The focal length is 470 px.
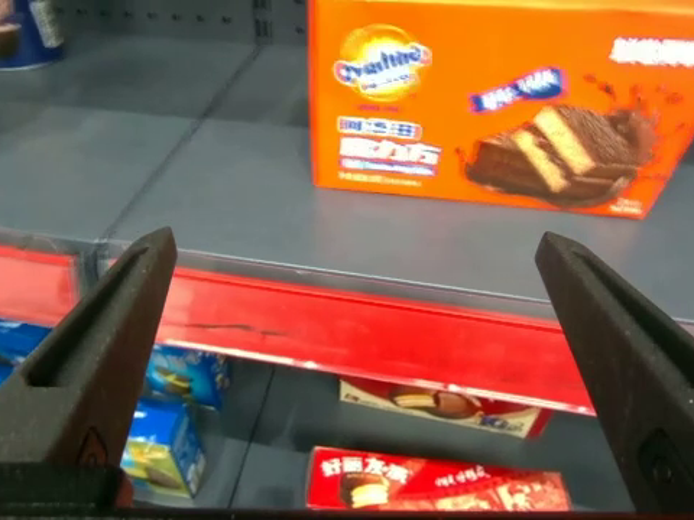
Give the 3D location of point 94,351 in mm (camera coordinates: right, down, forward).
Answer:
(-44, 16, 81)

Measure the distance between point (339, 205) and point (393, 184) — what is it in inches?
1.33

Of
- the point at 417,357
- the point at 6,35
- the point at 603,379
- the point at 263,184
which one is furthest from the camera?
the point at 6,35

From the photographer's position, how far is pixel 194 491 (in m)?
0.540

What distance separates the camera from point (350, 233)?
24.8 centimetres

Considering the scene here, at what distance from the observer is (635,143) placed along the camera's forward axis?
240 millimetres

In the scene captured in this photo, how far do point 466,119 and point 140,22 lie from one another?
36.8cm

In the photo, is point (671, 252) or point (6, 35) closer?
point (671, 252)

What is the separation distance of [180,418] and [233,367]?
0.176m

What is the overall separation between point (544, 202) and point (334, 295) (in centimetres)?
13.4

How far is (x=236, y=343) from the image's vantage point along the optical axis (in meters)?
0.236

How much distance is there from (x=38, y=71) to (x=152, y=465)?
1.321 ft

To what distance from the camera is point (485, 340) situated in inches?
8.56

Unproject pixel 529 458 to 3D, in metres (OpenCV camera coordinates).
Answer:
(0.228, 0.249, 0.601)

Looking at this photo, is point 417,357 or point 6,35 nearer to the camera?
point 417,357

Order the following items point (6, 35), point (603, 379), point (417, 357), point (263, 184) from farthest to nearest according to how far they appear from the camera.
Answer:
point (6, 35), point (263, 184), point (417, 357), point (603, 379)

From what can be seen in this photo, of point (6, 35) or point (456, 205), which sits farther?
point (6, 35)

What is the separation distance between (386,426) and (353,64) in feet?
1.668

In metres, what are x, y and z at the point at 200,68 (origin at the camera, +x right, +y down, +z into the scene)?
(-0.125, -0.163, 0.397)

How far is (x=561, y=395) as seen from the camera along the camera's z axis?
22.1 cm

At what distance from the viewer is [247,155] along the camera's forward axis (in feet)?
0.983

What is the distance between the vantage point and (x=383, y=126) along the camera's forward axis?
24.5 centimetres

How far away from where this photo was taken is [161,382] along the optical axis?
59.1 centimetres
